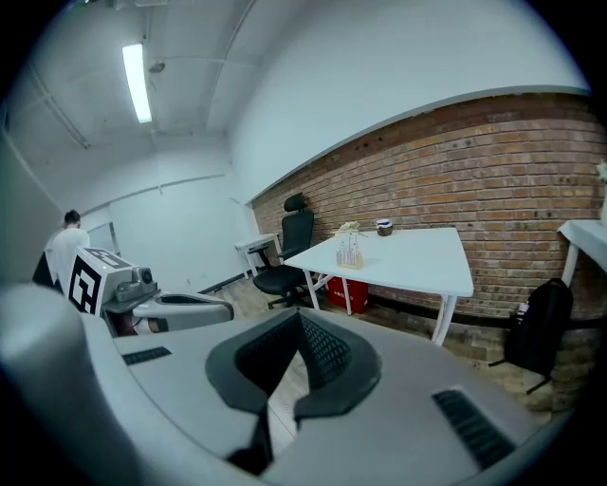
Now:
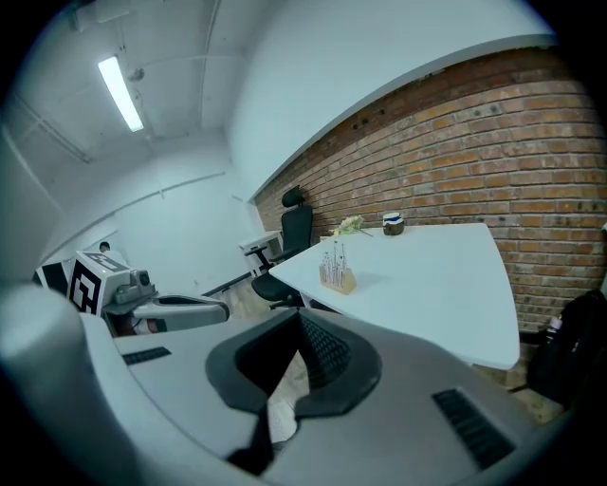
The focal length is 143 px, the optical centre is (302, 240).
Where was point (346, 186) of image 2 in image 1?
[345, 196]
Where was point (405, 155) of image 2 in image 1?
[395, 174]
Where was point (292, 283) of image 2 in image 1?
[311, 267]
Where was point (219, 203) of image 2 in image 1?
[217, 204]
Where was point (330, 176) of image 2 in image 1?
[331, 187]
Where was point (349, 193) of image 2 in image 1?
[347, 202]
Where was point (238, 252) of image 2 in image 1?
[233, 252]
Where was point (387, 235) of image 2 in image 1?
[380, 236]
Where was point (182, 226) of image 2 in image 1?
[178, 223]
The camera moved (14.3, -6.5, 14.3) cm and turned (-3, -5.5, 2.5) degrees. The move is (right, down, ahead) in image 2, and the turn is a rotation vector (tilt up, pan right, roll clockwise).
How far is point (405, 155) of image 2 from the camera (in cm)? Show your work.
In image 1: (395, 174)
Lens distortion: too large to triangulate
Estimated depth ≈ 58.5 cm
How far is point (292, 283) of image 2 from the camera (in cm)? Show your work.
In image 1: (311, 267)
Lens distortion: small
With the camera's turn undone = (311, 267) rotated by (3, 5.5, -2.5) degrees = (326, 259)
Parallax in x = 326 - 292 = 34 px
Pixels from centre = 326 - 302 = 24 px
Depth = (focal length · move right - pixels from centre · move ahead) / parallax = (143 · 14.3 - 24 · 14.3) / 34 = (2044.9 - 343.2) / 34 = 1701.7 / 34 = 50.1 cm
